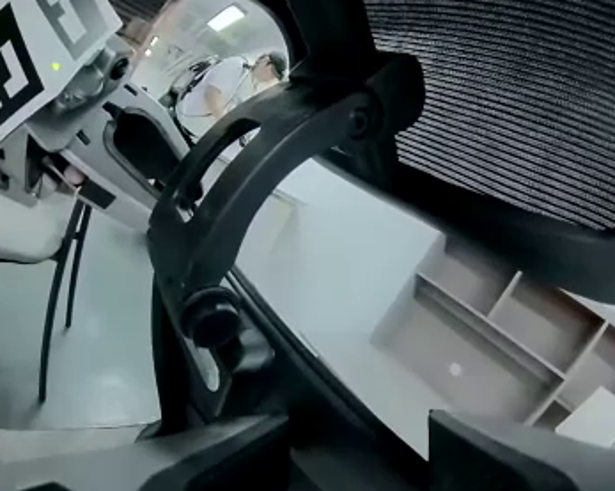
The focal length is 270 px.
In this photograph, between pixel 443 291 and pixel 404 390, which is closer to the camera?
pixel 404 390

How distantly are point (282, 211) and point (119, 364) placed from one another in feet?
3.177

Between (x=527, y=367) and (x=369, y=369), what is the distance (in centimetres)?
53.1

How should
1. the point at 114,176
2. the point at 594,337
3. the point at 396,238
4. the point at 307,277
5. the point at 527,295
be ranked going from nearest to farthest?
the point at 114,176
the point at 594,337
the point at 527,295
the point at 396,238
the point at 307,277

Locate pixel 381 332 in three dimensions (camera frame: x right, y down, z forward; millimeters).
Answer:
(290, 341, 986)

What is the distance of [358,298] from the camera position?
42.42 inches

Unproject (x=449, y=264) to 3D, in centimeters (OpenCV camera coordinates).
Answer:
(52.9, 6.4, 91.4)

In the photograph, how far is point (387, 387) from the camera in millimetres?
721

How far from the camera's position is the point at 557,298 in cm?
60.8

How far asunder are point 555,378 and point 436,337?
0.439 m

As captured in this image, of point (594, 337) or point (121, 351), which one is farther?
point (121, 351)

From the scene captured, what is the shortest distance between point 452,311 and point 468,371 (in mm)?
230

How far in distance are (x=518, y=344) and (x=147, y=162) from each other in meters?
0.990

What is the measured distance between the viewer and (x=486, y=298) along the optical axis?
78.3 centimetres

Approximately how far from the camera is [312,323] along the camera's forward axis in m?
1.225

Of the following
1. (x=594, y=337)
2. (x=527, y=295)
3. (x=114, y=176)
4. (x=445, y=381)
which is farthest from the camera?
(x=445, y=381)

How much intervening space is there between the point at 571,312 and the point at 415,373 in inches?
23.47

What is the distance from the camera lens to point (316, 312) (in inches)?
48.25

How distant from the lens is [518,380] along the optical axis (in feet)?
2.080

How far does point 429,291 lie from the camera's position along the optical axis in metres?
0.944

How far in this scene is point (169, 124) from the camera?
0.697 ft

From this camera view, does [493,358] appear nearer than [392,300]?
Yes

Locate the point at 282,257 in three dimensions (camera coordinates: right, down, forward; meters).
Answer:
(-0.135, 0.066, 1.464)
